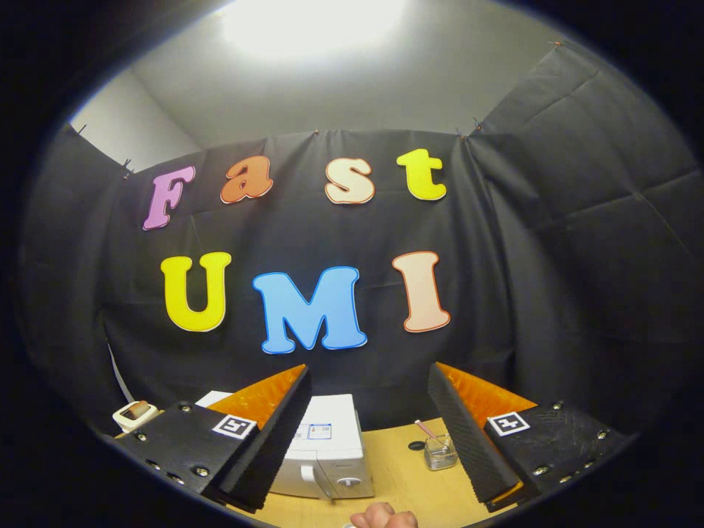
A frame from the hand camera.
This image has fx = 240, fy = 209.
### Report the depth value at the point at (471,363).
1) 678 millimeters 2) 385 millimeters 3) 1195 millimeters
1)

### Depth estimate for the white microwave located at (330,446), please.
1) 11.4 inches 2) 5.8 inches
1)

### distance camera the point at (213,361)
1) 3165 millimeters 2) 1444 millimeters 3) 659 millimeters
3)

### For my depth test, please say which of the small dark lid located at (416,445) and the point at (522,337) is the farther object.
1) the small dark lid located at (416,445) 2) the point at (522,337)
2)

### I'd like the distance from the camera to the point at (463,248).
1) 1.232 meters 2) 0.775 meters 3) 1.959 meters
2)

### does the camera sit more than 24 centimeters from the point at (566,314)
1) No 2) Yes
2)

